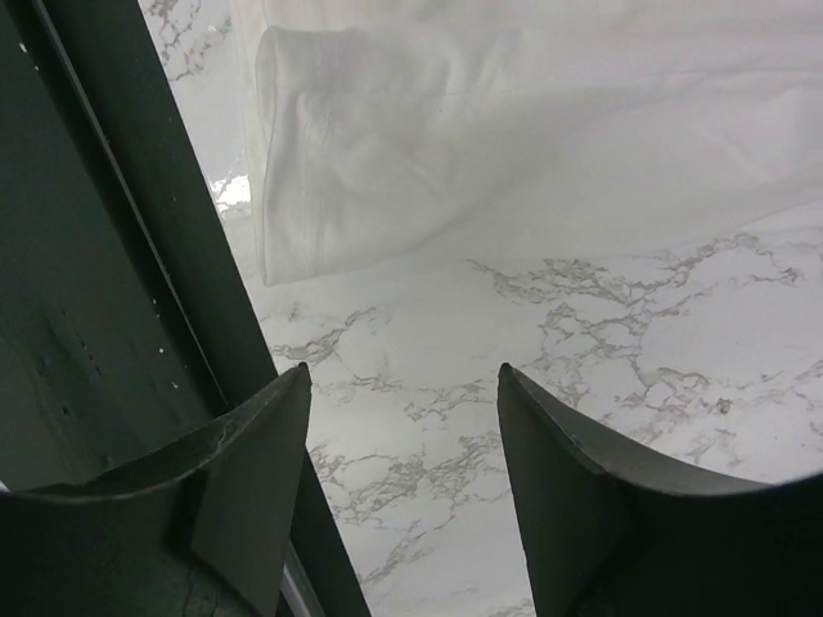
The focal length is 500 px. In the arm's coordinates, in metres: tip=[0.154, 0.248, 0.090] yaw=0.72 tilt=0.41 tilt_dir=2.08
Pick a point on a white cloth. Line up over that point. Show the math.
White cloth: at (441, 134)
Spot straight below the gripper: (386, 274)
Error right in the image ≈ 0.022 m
Error up in the image ≈ 0.059 m
Image right, in the arm's axes = (cos(yaw), sin(yaw)) = (cos(0.72), sin(0.72)) = (0.752, 0.659)
Image up, in the arm's axes = (-sin(yaw), cos(yaw)) = (-0.659, 0.752)
Move = error right · image right + error up · image up = 0.022 · (0.752, 0.659) + 0.059 · (-0.659, 0.752) = (-0.022, 0.059) m
Goal = tip + move = (0.154, 0.248) + (-0.022, 0.059) = (0.132, 0.307) m
Length of the move = √((-0.022)² + 0.059²) = 0.063 m
Lined up to begin with (within 0.02 m)? 0.063 ≥ 0.02, so no
